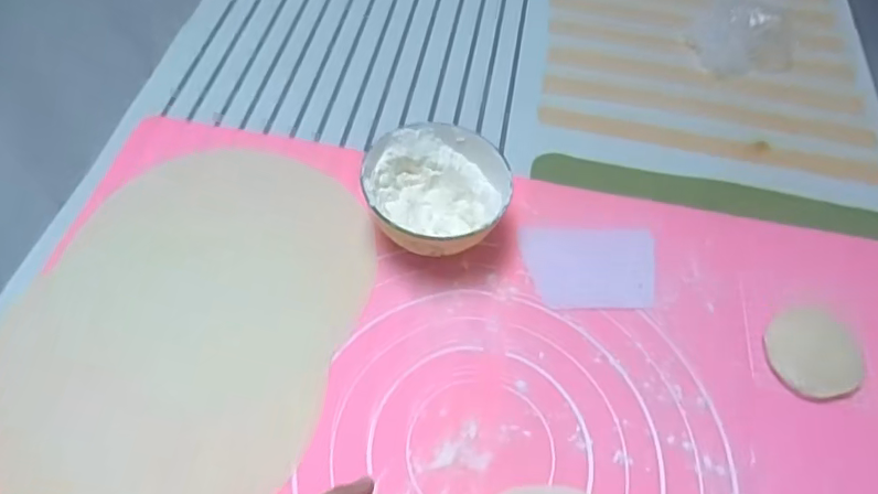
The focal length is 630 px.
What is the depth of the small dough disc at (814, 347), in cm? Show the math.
Edge pixels: (765, 353), (863, 353)
Physical size ≈ 7.5 cm
Size in pixels = 863 - 765 = 98 px
Distance = focal length · physical size / size in pixels = 630 · 7.5 / 98 = 48.2 cm
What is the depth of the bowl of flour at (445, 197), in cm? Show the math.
Edge pixels: (361, 189), (513, 189)
Physical size ≈ 12.4 cm
Size in pixels = 513 - 361 = 152 px
Distance = focal length · physical size / size in pixels = 630 · 12.4 / 152 = 51.4 cm
